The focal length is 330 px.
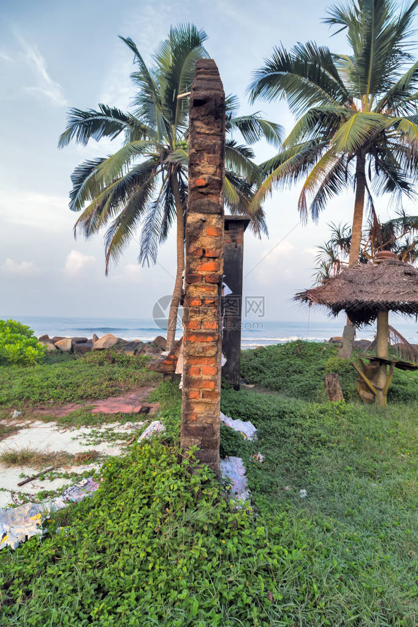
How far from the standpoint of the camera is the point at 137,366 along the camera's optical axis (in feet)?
31.8

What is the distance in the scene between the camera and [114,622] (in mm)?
1811

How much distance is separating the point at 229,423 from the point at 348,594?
9.05 ft

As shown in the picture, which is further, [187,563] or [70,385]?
[70,385]

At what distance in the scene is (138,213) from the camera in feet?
37.9

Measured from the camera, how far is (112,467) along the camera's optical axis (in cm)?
293

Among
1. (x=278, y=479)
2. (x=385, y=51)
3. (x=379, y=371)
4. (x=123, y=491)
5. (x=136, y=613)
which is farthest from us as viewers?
(x=385, y=51)

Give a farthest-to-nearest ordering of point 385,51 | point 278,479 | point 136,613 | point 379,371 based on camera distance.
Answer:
point 385,51, point 379,371, point 278,479, point 136,613

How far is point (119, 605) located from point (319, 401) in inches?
226

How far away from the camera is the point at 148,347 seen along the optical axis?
12.8 meters

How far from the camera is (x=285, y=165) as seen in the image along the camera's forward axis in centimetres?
957

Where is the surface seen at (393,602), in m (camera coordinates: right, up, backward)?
(1.09, -1.71, -1.95)

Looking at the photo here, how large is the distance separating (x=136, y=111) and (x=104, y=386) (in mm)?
9556

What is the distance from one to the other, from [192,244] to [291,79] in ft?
30.5

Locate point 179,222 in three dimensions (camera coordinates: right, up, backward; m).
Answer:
(-1.00, 3.15, -11.41)

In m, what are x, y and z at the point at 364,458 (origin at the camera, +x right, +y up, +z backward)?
(1.91, -1.78, -4.07)

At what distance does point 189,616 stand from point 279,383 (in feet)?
22.4

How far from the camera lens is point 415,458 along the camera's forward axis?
404 cm

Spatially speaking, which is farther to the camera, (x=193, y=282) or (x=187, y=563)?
(x=193, y=282)

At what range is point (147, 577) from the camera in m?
2.05

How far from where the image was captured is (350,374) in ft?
26.7

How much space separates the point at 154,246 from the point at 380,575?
1182 centimetres

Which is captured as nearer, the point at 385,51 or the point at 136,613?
the point at 136,613
